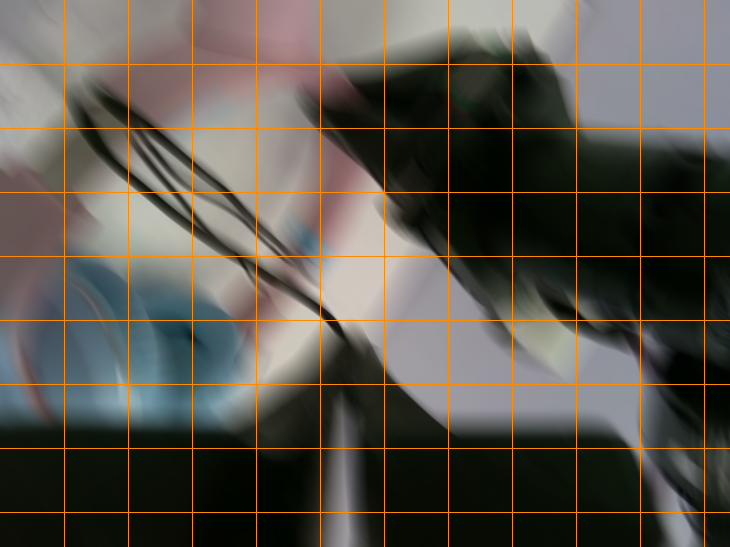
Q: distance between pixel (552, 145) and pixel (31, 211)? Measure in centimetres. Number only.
14.8
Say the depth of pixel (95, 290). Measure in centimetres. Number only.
13.7
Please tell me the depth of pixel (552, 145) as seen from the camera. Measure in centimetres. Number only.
14.2
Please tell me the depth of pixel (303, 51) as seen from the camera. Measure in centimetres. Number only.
14.4
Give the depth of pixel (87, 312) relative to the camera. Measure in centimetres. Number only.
13.0
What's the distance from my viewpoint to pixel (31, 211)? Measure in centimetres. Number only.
10.7
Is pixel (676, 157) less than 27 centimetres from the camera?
yep
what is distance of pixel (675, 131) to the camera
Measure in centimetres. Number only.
54.6
